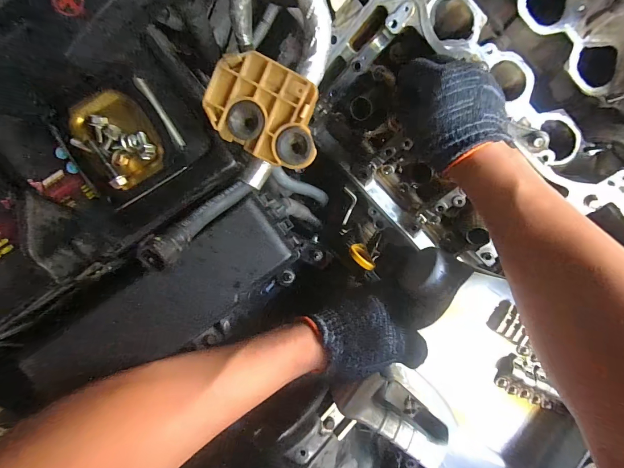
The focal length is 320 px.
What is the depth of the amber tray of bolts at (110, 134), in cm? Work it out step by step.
Endpoints: (86, 97), (140, 184)
Actual size ≈ 7.1 cm
Size in the image = √((140 - 86)² + (184 - 97)²) = 102 px
Distance = focal length · actual size / size in the image = 320 · 7.1 / 102 = 22.3 cm
